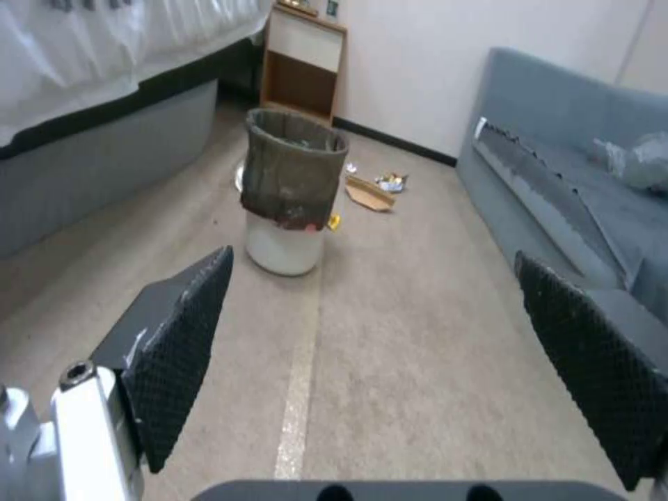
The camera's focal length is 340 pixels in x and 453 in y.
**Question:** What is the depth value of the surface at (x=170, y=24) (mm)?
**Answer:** The range from the camera to the surface at (x=170, y=24) is 828 millimeters.

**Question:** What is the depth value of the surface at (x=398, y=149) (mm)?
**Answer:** The range from the camera to the surface at (x=398, y=149) is 2061 millimeters.

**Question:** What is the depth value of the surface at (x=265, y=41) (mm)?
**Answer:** The range from the camera to the surface at (x=265, y=41) is 1665 millimeters.

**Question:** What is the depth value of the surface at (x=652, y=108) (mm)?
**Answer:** The range from the camera to the surface at (x=652, y=108) is 1454 millimeters.

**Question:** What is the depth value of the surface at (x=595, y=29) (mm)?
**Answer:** The range from the camera to the surface at (x=595, y=29) is 1785 millimeters.

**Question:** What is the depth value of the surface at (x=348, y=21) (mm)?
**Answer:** The range from the camera to the surface at (x=348, y=21) is 1858 millimeters.

